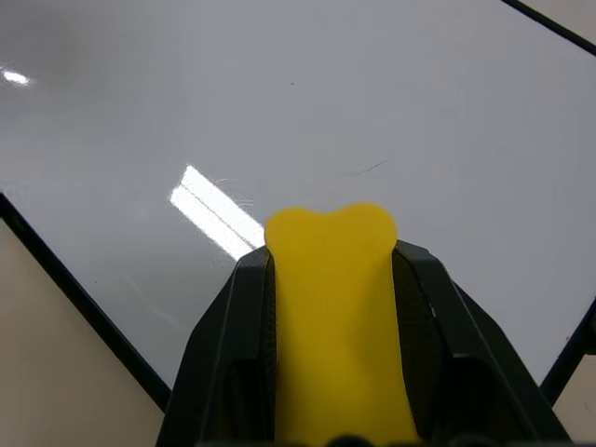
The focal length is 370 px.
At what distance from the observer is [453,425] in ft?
0.212

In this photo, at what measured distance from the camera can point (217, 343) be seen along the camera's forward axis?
63 millimetres

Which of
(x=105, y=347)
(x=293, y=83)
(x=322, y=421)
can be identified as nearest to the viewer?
(x=322, y=421)

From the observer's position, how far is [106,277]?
13.0cm

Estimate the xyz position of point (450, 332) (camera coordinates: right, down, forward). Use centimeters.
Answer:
(2.7, 1.9, 6.3)

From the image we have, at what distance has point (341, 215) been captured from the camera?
0.309 ft

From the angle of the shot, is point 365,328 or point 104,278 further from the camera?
point 104,278

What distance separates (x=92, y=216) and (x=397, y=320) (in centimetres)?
11.7

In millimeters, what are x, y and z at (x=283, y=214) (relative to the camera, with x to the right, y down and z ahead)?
(-3, -2, 96)

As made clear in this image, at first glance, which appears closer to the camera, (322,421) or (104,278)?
(322,421)

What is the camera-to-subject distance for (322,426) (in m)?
0.075

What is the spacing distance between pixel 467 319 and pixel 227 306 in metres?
0.044

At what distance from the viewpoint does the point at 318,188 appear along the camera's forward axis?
15.0 cm

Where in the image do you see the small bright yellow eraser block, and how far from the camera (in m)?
[334,280], 0.087 m

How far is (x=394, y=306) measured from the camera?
0.085 meters

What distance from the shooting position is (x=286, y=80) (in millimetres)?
168

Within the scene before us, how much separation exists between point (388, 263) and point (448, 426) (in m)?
0.036

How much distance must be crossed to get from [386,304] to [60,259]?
0.371 ft
